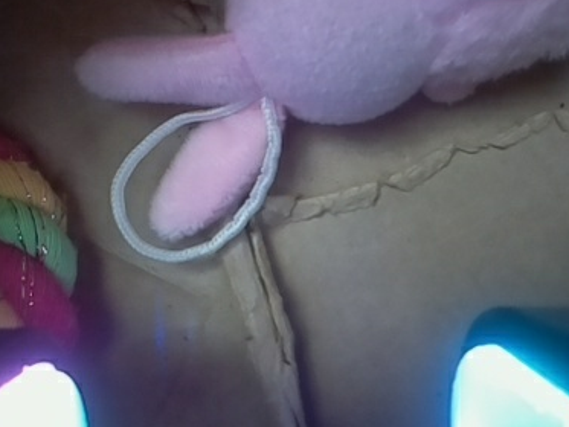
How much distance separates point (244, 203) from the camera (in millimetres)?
93

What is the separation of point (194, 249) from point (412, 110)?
0.051 metres

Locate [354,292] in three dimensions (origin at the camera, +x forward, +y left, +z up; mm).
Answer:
(103, -14, -16)

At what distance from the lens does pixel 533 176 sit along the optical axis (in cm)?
9.9

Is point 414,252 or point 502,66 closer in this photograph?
point 502,66

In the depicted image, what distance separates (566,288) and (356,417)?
1.88 inches

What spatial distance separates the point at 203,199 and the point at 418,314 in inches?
1.90

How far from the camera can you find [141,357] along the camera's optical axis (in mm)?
106

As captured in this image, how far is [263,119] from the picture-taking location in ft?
0.279

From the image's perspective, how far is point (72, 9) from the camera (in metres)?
0.096

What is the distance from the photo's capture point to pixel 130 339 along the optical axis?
0.347 feet

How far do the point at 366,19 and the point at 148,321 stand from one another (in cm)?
7.3

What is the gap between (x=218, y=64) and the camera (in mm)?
77

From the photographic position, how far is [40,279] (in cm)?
8.9

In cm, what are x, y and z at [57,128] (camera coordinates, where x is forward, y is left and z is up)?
(10.2, 4.8, 1.8)

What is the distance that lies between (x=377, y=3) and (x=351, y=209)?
4.4 cm

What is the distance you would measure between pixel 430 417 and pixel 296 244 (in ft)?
0.140

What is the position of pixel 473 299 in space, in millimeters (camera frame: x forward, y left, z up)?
(101, -37, -17)

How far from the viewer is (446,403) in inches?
4.00

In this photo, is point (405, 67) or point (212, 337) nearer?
point (405, 67)
